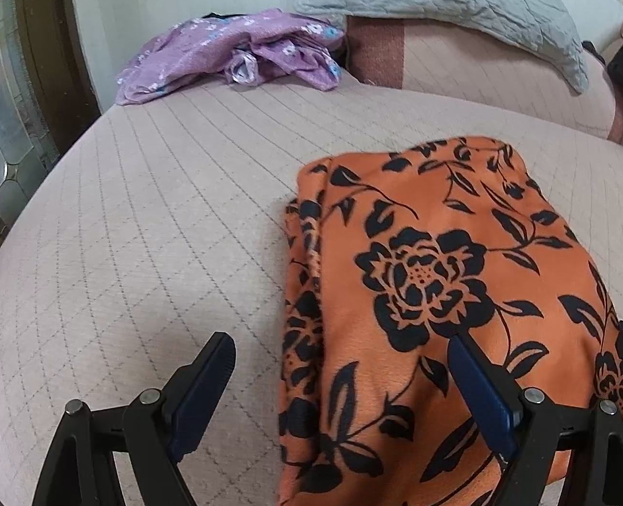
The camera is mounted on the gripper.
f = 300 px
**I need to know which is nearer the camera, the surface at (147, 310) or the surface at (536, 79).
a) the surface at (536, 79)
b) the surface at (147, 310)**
b

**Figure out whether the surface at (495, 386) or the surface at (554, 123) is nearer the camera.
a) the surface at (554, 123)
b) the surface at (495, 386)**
b

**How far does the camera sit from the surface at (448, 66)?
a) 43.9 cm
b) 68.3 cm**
a

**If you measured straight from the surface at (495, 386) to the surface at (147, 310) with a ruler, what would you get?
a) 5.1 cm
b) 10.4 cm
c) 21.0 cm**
c

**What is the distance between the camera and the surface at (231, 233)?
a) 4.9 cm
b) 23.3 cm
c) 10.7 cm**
b

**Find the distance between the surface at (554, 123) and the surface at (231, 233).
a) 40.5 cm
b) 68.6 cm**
b

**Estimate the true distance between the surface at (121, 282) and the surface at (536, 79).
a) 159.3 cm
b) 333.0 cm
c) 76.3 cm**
c

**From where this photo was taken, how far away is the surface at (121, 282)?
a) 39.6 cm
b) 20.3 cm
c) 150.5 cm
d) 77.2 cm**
b

